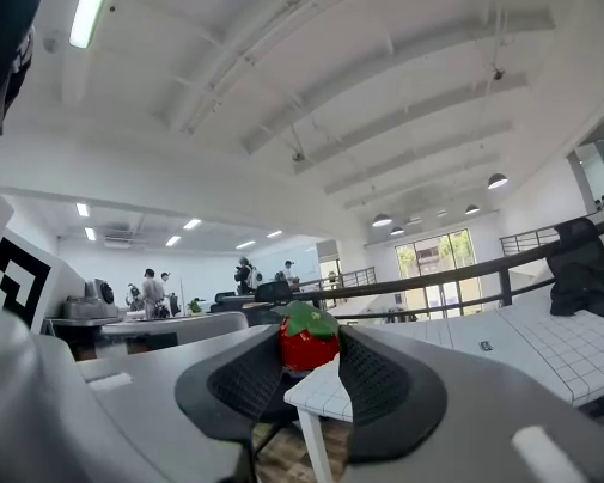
Input: From the camera's viewpoint, is the strawberry at (x=310, y=342) closer in than pixel (x=421, y=136)?
Output: Yes.
Input: is pixel (x=367, y=161) further away than 2 m from cam
Output: Yes.
Input: What distance separates the strawberry at (x=310, y=342) from pixel (x=188, y=184)?
Output: 2.94 m.
Input: In this photo, does pixel (x=188, y=184) lie less than 4 m from the point the shot was taken from?
Output: Yes.
